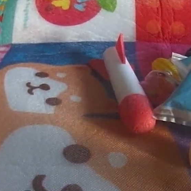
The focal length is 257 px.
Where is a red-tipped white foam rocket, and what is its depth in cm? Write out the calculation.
Location: (127, 87)
Edges: (113, 91), (139, 81)
Size in pixels = √((139 - 113)² + (91 - 81)²) = 28 px
Actual size ≈ 2.8 cm
Depth = focal length · actual size / size in pixels = 257 · 2.8 / 28 = 25.7 cm
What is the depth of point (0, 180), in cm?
16.2
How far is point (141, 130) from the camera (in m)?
0.222
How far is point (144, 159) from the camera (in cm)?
21.2
